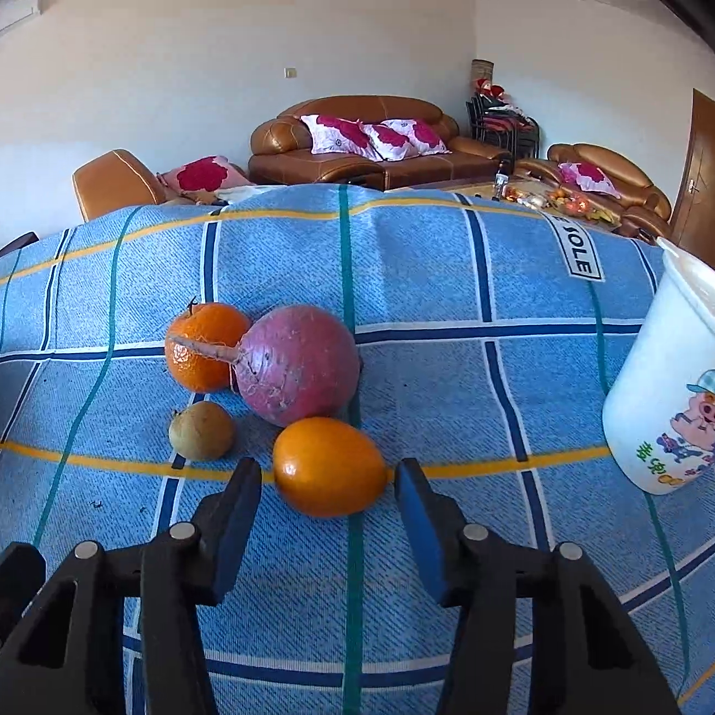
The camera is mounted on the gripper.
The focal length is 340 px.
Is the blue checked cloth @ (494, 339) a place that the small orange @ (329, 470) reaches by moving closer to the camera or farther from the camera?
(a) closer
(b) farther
(b) farther
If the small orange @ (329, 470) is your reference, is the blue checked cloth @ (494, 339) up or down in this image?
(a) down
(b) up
(b) up
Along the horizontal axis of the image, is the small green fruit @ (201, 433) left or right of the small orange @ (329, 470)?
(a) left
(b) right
(a) left
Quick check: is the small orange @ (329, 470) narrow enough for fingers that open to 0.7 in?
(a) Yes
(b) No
(b) No
